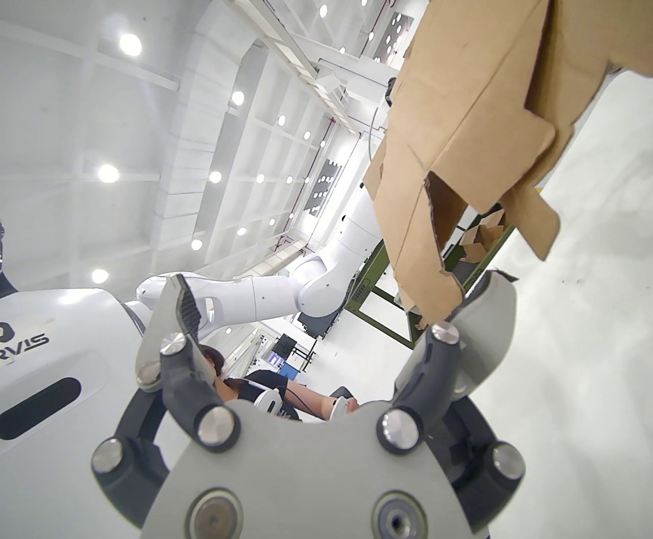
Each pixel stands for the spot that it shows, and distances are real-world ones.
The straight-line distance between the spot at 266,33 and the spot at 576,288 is 4.61 metres.
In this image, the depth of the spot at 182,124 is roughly 3.38 metres.
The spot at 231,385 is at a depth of 0.75 metres.
